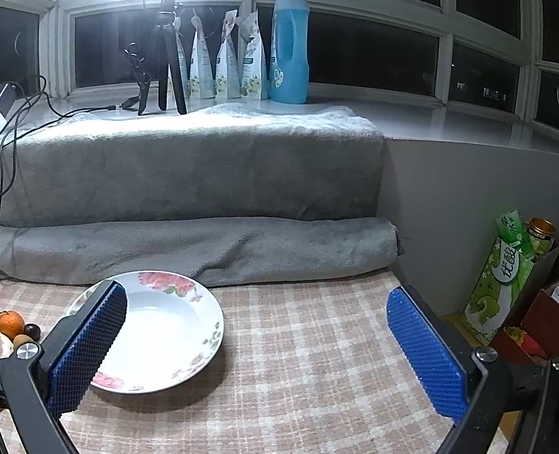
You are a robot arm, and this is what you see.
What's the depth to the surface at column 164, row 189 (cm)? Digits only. 39.3
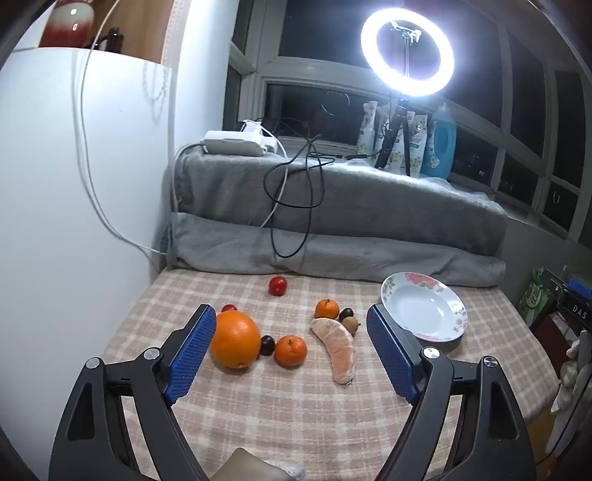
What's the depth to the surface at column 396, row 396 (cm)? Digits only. 22.3
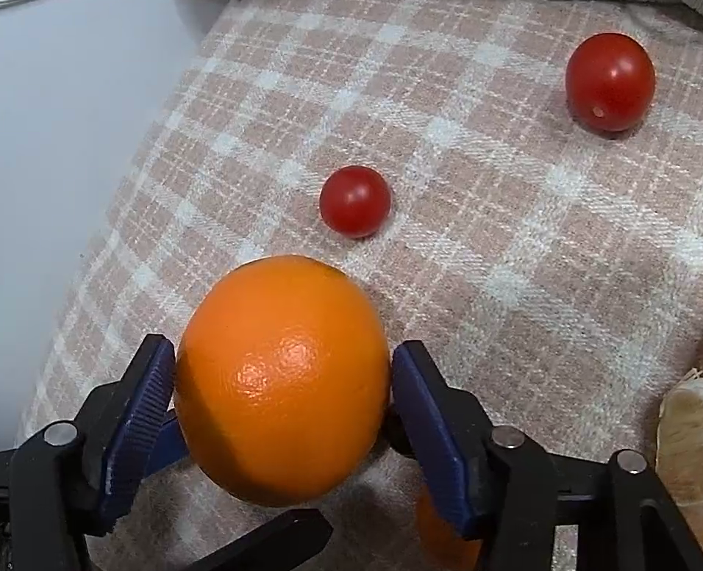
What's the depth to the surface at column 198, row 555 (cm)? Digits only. 16.5
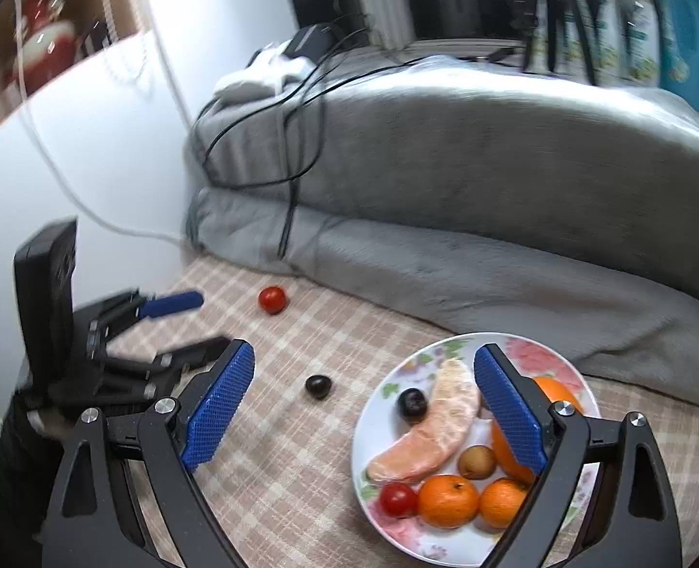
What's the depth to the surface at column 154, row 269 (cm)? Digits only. 42.9
